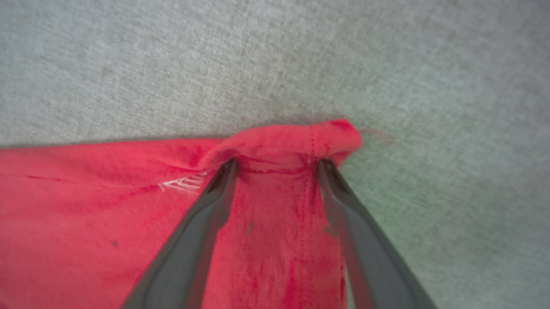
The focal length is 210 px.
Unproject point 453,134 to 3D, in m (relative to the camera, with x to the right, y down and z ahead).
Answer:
(0.074, -0.008, 0.084)

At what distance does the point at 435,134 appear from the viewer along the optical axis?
0.085 metres

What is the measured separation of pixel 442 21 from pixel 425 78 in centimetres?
1.9

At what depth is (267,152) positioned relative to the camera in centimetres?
8.9

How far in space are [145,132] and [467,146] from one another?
0.138m

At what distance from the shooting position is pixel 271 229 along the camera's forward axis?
4.40 inches

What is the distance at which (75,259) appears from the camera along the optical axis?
126 millimetres

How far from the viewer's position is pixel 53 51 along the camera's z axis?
8.0cm

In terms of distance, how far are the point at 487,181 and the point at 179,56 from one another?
142 millimetres

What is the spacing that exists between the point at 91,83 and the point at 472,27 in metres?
0.147

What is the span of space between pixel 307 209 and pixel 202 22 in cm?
9.2

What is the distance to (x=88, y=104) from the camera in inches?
3.44

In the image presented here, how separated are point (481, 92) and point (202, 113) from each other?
0.110 metres

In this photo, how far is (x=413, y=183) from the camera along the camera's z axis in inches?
3.66

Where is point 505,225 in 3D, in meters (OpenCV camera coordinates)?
(0.118, 0.037, 0.100)

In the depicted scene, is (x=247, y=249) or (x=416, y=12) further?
(x=247, y=249)

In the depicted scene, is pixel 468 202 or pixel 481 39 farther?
pixel 468 202

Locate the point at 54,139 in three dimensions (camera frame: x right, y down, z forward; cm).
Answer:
(-10.5, -0.6, 9.6)

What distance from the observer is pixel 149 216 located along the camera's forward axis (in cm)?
10.8

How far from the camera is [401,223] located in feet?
0.334
